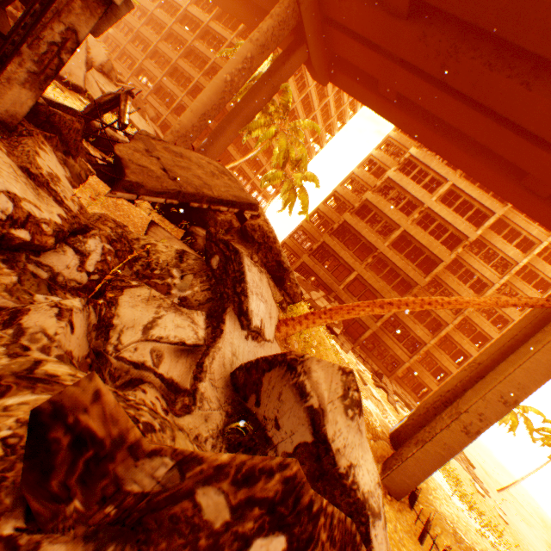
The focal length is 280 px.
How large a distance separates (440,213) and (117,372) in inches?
1165

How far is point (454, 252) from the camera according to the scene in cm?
2503

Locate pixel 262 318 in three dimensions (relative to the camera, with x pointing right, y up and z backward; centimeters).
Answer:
(-20, -66, -419)

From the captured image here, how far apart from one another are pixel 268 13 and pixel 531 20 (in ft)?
77.4

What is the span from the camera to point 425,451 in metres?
12.2

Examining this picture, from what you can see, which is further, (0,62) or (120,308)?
(0,62)

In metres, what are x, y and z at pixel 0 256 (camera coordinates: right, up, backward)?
(-2.29, 0.15, -2.29)

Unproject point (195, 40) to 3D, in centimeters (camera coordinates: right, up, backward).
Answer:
(-1015, 2991, -3512)

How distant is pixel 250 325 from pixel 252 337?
26cm

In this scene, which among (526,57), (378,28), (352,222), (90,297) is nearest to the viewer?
(90,297)

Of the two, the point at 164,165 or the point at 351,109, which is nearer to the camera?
the point at 164,165

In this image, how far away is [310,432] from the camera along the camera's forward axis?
8.50 ft

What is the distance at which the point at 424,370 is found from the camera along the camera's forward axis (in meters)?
33.2

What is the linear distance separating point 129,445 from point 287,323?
20.8 ft

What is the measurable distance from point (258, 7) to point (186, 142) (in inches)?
704

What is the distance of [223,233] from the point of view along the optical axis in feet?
29.2

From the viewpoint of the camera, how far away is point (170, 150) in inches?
277

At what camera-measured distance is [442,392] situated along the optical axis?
15.0 meters

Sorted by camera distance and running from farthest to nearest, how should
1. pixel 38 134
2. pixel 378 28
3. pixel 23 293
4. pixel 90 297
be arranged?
pixel 378 28
pixel 38 134
pixel 90 297
pixel 23 293

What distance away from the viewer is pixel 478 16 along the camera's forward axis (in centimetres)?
1220

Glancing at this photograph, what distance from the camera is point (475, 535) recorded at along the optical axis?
13172 millimetres

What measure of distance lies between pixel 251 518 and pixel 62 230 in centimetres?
306

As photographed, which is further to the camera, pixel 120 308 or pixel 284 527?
pixel 120 308
